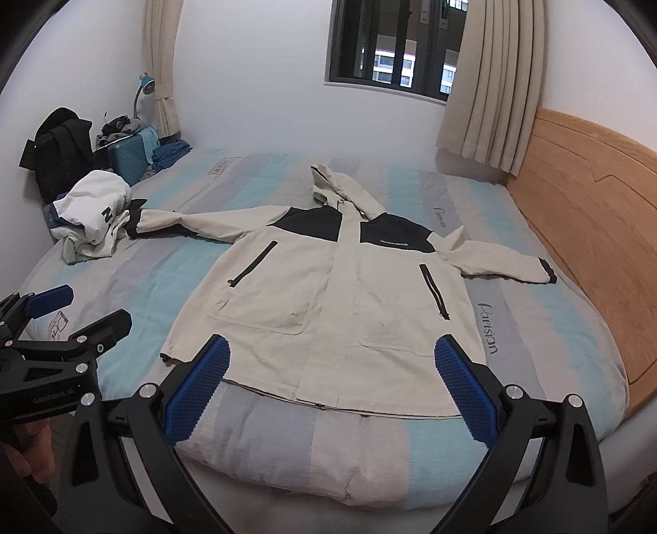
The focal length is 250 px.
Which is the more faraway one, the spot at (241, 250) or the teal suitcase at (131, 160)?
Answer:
teal suitcase at (131, 160)
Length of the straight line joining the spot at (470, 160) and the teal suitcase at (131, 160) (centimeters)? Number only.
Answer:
185.8
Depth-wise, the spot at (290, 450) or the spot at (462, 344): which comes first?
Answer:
spot at (290, 450)
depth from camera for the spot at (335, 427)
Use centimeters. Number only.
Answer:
30.9
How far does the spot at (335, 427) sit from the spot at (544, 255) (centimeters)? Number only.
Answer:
95.4
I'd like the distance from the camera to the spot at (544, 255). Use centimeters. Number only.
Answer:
73.0
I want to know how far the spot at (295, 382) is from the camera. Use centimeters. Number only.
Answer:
35.8
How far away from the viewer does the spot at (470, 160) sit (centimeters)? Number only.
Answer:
114.4
